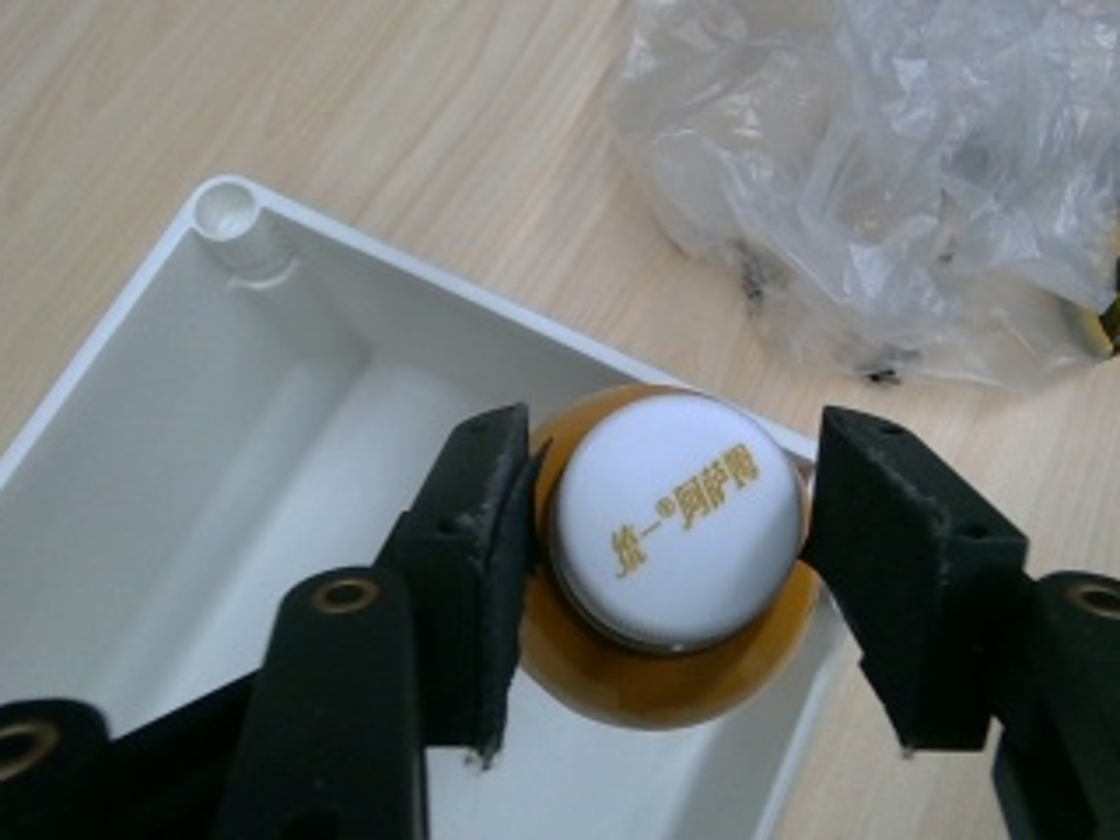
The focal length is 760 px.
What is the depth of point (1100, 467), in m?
0.266
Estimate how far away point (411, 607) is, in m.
0.066
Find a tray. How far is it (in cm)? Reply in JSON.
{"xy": [218, 456], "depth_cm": 24.7}
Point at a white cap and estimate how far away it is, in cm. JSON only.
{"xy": [677, 505], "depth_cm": 8.8}
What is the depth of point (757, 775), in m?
0.220
